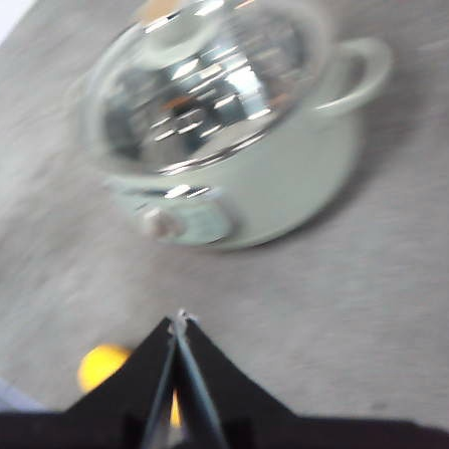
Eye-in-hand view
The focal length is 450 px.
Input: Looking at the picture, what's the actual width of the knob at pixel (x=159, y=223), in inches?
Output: 1.5 in
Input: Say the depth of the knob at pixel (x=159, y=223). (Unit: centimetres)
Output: 37.7 cm
